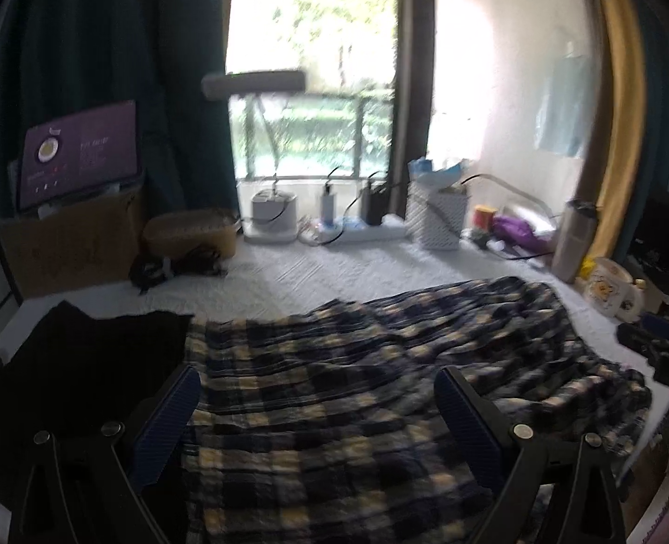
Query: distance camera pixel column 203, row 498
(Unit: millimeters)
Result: Seen from the camera, pixel column 203, row 498 lies at a depth of 115mm.
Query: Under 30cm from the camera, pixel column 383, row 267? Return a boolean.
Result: false
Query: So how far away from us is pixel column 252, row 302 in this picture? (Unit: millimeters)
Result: The distance between the lens and pixel column 252, row 302 is 359mm.
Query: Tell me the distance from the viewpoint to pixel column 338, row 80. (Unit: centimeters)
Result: Along the camera's viewing axis, pixel column 338, row 80 is 50.8cm out.
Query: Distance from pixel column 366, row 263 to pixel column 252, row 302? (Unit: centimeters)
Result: In the real scene, pixel column 252, row 302 and pixel column 366, row 263 are separated by 20.5cm, point to point.
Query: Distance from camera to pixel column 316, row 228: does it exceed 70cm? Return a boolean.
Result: false
